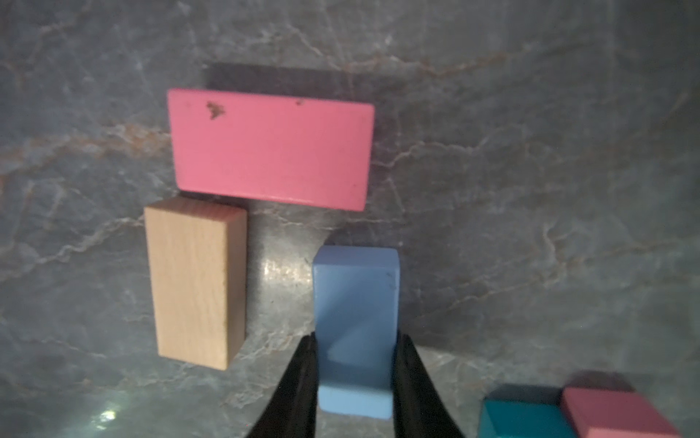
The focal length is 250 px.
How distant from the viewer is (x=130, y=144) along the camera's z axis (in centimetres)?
9.2

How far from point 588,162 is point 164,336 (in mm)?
160

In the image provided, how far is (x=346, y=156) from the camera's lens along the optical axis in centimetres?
7.0

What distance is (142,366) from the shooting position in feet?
0.400

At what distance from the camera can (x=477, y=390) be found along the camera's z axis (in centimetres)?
10.5

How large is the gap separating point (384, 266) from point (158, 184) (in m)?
0.091

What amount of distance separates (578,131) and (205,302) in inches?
5.32

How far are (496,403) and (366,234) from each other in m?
0.088

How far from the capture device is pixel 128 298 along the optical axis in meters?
0.111

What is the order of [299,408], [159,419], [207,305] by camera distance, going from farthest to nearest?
[159,419] > [207,305] > [299,408]

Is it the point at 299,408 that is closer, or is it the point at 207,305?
the point at 299,408

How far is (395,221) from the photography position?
0.089 metres

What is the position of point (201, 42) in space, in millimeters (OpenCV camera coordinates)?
(-49, -52, 80)

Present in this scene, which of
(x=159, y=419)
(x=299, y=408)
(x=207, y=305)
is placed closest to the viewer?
(x=299, y=408)

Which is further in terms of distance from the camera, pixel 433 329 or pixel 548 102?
pixel 433 329

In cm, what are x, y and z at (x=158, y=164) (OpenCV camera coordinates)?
(-7.3, -1.8, 9.3)

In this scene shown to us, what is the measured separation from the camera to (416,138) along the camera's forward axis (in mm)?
81

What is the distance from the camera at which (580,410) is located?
92 mm

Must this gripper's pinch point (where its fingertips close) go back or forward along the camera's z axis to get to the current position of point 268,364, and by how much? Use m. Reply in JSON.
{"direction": "forward", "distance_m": 0.018}

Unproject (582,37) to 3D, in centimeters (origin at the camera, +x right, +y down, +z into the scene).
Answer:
(6.5, -4.6, 6.9)

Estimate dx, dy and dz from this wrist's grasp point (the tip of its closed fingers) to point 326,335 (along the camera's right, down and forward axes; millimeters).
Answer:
(-9, -10, -8)

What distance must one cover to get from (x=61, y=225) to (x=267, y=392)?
113 millimetres

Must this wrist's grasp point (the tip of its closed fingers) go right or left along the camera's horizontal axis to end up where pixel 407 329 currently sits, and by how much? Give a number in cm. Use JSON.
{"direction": "right", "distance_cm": 2.2}

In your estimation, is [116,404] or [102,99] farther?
[116,404]

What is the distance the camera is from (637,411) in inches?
3.57

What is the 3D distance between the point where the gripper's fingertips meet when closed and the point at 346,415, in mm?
44

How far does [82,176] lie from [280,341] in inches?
3.98
